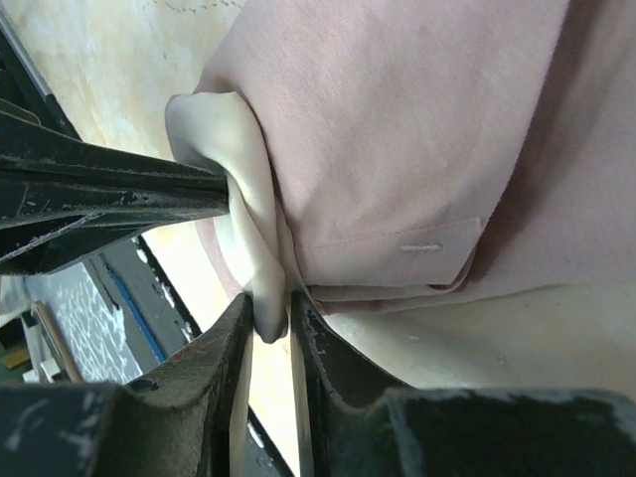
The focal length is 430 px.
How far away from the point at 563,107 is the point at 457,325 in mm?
57

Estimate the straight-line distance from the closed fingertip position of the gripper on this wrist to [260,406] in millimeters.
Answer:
91

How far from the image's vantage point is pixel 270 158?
12.3 centimetres

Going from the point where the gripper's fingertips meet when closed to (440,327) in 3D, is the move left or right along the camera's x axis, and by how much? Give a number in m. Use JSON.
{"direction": "right", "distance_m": 0.048}

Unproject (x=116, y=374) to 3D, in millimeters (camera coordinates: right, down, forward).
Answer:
(-192, 130, 394)

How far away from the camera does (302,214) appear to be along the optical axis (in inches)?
4.74

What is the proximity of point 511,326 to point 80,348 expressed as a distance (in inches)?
20.71

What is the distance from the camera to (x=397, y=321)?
0.418ft

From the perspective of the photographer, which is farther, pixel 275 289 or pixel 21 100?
pixel 21 100

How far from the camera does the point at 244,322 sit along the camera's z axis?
0.115 m

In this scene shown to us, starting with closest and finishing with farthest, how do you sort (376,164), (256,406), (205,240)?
1. (376,164)
2. (205,240)
3. (256,406)

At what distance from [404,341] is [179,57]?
0.131 m

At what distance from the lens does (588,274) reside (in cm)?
8.7

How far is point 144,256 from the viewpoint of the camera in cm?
25.8

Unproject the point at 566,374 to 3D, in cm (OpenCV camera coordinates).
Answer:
(5.4, 3.0, 9.7)

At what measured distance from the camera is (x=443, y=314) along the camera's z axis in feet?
0.378

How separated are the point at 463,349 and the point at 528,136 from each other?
5.6cm

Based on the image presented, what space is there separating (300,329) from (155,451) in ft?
0.229

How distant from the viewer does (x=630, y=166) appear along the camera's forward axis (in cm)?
7.7

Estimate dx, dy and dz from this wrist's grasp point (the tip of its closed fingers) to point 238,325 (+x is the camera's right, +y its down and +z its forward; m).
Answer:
(-0.005, 0.001, -0.040)

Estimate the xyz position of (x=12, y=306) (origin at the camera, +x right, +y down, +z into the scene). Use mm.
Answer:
(-527, 117, 694)

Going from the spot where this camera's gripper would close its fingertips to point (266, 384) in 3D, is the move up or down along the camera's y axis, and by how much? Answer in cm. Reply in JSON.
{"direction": "down", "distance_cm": 4.7}

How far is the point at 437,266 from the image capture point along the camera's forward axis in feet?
0.305

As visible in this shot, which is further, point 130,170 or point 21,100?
point 21,100

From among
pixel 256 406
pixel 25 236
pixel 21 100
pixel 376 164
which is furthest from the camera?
pixel 21 100

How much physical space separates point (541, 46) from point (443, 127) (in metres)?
0.021

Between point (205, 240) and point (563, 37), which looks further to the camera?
point (205, 240)
